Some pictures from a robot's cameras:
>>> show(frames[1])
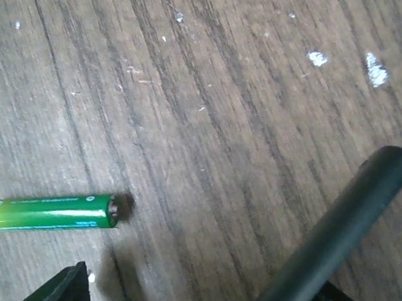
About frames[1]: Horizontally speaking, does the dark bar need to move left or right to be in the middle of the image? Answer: left
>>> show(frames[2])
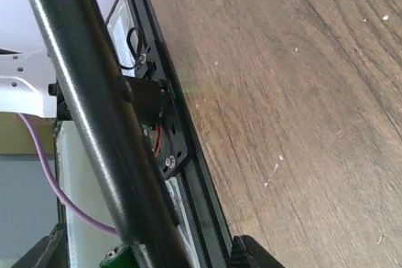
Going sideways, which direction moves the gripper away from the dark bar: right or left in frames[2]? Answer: right
